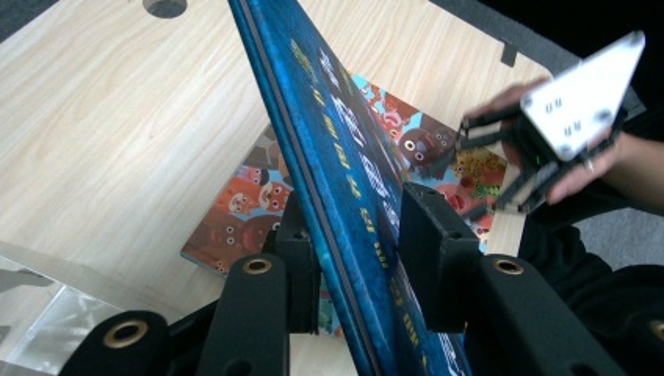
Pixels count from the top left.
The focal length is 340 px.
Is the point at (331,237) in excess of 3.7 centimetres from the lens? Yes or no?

Yes.

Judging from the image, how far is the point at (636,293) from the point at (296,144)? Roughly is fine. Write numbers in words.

Fifty-two centimetres.

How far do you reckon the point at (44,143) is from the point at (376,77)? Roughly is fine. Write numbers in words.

Thirty-seven centimetres.

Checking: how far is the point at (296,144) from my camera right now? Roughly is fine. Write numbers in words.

Eight centimetres.

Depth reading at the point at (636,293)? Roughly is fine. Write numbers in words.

Forty-one centimetres.

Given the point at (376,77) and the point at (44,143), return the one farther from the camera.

The point at (376,77).

